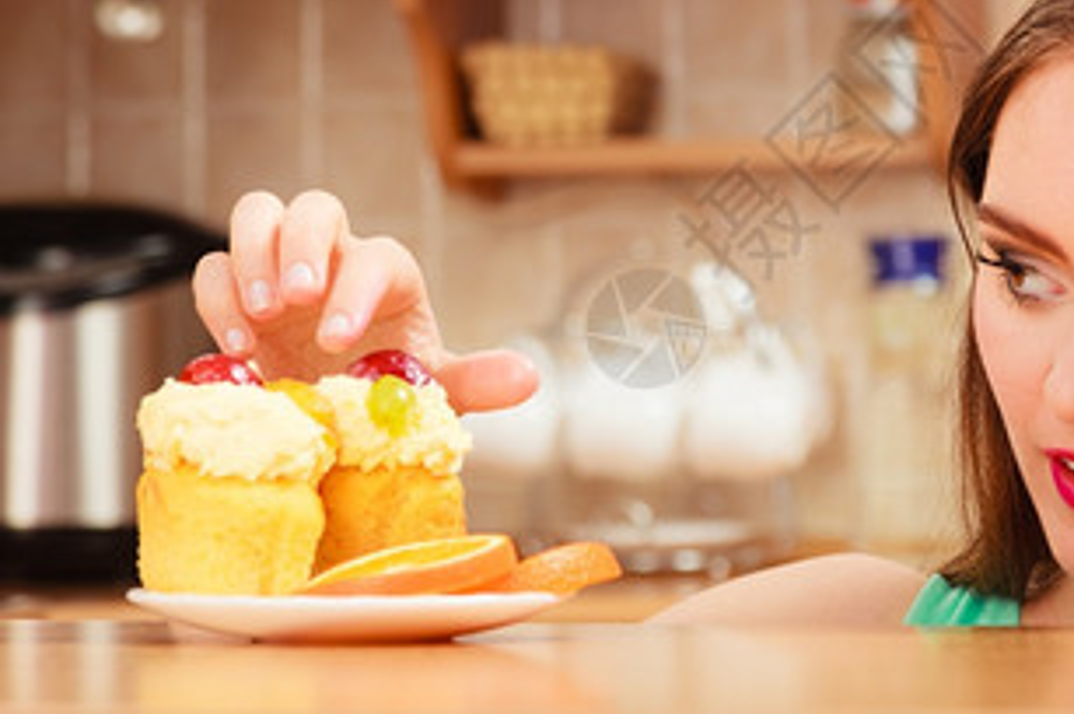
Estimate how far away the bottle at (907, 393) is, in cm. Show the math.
Edge pixels: (905, 232), (907, 552)
Real span ≈ 30.9 cm
Span in the image = √((907 - 905)² + (552 - 232)²) = 320 px
Focal length ≈ 2350 px
Depth = focal length · real span / span in the image = 2350 · 30.9 / 320 = 226.9 cm
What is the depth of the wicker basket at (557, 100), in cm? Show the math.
Edge pixels: (467, 90), (655, 90)
Real span ≈ 18.3 cm
Span in the image = 655 - 467 = 188 px
Depth = focal length · real span / span in the image = 2350 · 18.3 / 188 = 228.8 cm
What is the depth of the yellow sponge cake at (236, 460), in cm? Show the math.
Edge pixels: (231, 356), (231, 596)
Real span ≈ 8.1 cm
Span in the image = 596 - 356 = 240 px
Depth = focal length · real span / span in the image = 2350 · 8.1 / 240 = 79.3 cm
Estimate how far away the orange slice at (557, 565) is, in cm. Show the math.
Edge pixels: (494, 592), (615, 552)
Real span ≈ 4.3 cm
Span in the image = √((615 - 494)² + (592 - 552)²) = 127 px
Depth = focal length · real span / span in the image = 2350 · 4.3 / 127 = 79.6 cm
